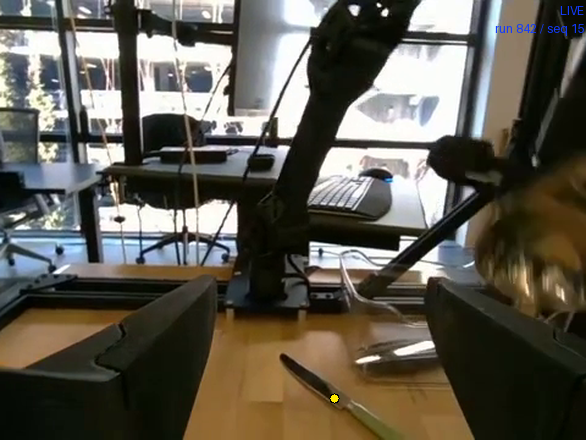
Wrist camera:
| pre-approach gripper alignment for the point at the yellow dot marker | 0.045 meters to the right, 0.270 meters down |
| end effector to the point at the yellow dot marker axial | 0.243 meters |
